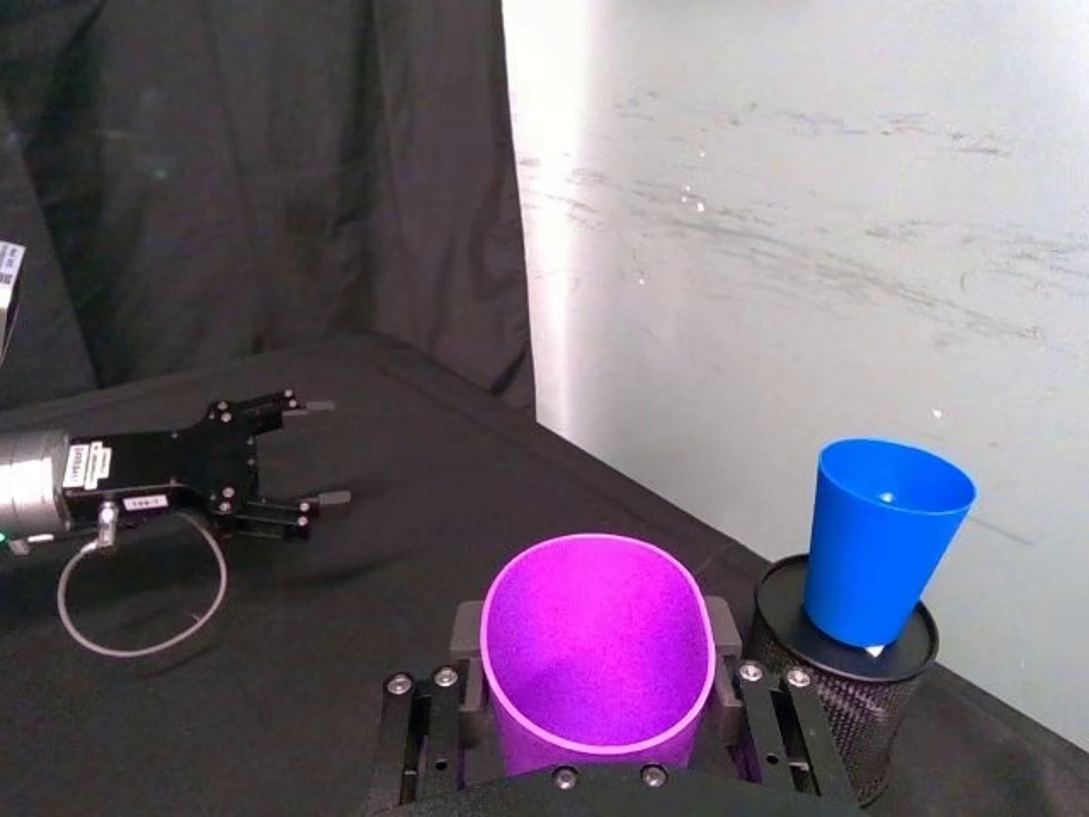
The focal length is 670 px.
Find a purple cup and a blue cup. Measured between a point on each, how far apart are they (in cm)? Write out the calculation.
Purple cup: pixel (596, 625), depth ≈ 17.0 cm
Blue cup: pixel (890, 509), depth ≈ 26.5 cm
Difference in the image plane ≈ 12.5 cm
Depth difference = 26.5 − 17.0 = 9.5 cm
Total distance = √(difference in the image plane² + depth difference²) = √(12.5² + 9.5²) = 15.7 cm
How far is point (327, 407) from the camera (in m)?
0.45
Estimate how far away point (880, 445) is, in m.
0.32
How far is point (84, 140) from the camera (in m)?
0.67
